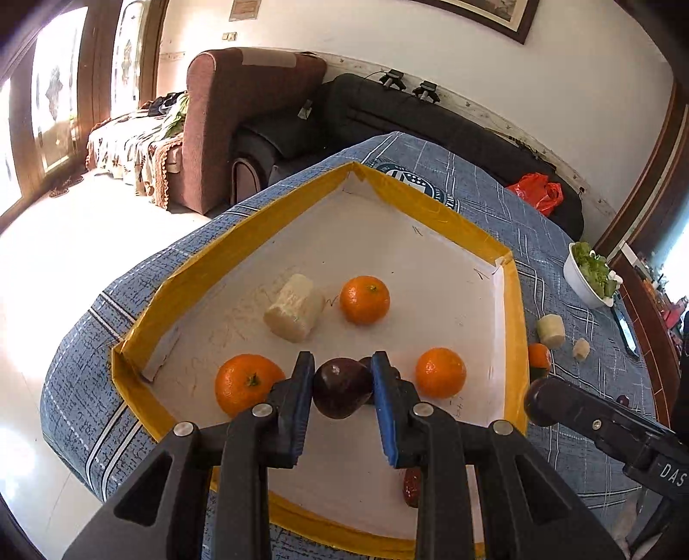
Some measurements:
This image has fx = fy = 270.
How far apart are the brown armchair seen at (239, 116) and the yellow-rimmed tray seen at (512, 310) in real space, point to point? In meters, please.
approximately 1.356 m
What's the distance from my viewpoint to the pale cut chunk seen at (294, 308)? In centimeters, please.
approximately 15.2 cm
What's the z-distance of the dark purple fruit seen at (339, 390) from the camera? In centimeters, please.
approximately 10.6 cm
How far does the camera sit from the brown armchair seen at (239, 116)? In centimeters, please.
approximately 102.0 cm
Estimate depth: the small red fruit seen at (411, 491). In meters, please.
approximately 0.108 m
